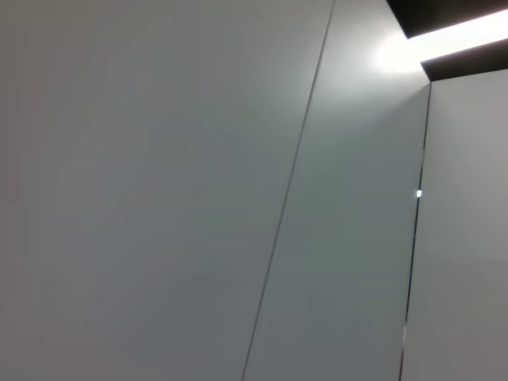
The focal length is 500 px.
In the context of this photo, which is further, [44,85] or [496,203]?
[496,203]

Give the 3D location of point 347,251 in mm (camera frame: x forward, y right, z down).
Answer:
(743, 139, 90)

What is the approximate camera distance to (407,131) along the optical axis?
3.191 ft

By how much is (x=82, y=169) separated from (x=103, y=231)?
0.172 ft

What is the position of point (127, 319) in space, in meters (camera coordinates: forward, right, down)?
(0.418, -0.106, 0.108)

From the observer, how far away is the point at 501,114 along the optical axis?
0.970 m

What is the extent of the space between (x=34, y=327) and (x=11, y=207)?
87 millimetres

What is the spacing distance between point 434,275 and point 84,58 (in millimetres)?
734

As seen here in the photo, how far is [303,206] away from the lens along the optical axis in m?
0.651

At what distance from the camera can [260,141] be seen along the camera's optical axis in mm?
580

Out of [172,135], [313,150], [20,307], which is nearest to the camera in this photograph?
[20,307]

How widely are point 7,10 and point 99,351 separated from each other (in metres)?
0.263

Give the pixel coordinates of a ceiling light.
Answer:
[451,40]

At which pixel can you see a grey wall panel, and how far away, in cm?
(197, 200), 49.0 cm

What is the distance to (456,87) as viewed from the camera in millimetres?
1070

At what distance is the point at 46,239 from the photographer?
1.194ft

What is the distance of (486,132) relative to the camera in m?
0.973

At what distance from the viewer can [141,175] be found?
43.4 centimetres
